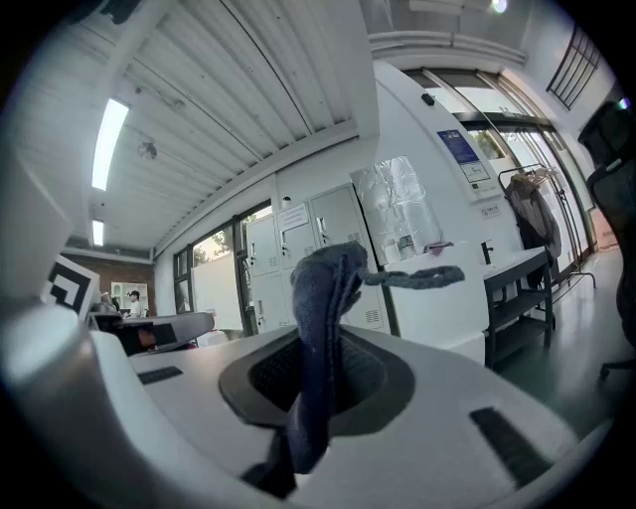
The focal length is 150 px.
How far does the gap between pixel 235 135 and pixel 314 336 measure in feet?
6.365

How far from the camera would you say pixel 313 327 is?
84mm

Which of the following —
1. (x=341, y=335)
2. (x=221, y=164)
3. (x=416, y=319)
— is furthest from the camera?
(x=221, y=164)

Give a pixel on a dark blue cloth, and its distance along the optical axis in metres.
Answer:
[323,319], 0.086 metres

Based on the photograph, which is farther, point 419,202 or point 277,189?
point 277,189

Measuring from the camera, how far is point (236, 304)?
2008 mm

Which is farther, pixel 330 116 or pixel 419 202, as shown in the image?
pixel 330 116

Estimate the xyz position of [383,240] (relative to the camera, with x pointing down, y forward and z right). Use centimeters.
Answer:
(-5.7, 84.8, 37.8)

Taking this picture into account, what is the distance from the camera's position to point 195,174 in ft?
5.064

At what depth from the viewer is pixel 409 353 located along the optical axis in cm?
5.8

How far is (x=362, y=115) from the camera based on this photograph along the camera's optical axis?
43.05 inches

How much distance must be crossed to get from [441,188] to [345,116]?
1236 millimetres

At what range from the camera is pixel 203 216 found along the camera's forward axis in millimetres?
2150

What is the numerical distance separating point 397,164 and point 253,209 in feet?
6.508

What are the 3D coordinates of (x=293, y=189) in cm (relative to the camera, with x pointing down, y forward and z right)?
(-67.9, 160.8, -28.7)

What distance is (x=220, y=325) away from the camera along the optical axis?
6.910 ft

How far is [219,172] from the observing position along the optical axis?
1674 millimetres

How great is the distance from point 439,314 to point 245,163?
243.2 centimetres
